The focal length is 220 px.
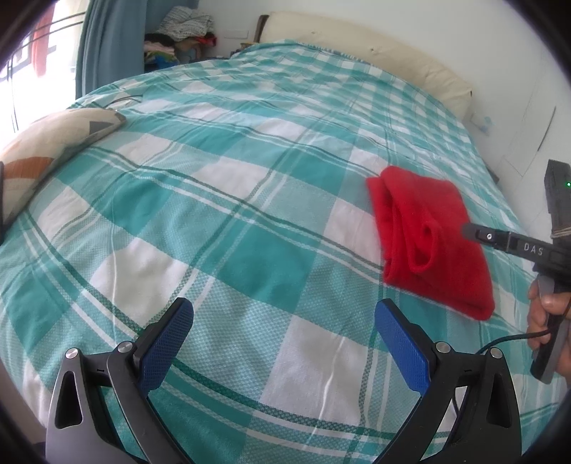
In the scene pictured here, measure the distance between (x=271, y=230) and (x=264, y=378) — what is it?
0.455ft

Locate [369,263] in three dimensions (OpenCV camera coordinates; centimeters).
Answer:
(9.4, 2.9, 22.4)

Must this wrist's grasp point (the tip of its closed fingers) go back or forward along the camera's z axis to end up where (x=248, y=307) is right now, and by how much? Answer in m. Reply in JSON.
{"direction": "forward", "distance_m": 0.033}

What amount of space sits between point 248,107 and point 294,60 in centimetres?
99.5

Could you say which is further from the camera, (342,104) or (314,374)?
(342,104)

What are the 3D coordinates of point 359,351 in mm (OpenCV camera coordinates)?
(63, 94, 156)

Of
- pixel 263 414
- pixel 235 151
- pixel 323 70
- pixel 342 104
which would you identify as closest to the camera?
pixel 263 414

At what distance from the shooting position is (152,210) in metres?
0.208

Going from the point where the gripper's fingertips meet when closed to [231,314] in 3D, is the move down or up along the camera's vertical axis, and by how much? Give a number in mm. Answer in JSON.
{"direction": "down", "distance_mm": 24}

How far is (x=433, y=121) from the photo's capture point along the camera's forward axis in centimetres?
94.1

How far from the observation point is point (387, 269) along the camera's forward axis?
0.717 feet

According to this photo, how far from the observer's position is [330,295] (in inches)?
7.34

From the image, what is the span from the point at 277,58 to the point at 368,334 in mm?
1465

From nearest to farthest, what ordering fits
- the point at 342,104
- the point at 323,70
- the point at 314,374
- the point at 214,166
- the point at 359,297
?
the point at 314,374
the point at 359,297
the point at 214,166
the point at 342,104
the point at 323,70

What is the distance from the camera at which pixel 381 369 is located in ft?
0.486

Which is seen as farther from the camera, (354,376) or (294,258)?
(294,258)

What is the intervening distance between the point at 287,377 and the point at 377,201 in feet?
0.783

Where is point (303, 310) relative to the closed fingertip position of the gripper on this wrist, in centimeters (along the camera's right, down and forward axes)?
(1.7, 2.5, 4.0)

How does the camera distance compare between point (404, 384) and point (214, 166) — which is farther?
point (214, 166)

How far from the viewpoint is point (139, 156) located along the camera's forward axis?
10.44 inches

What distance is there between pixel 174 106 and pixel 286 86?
18.04 inches

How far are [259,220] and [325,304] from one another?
0.348 feet

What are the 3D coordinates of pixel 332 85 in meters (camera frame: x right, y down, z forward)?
(0.246, -0.753, 0.887)

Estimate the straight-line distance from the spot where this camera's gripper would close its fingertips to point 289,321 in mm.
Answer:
44

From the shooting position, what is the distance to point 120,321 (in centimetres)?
12.2

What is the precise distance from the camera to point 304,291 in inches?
7.21

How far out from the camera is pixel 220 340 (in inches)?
5.59
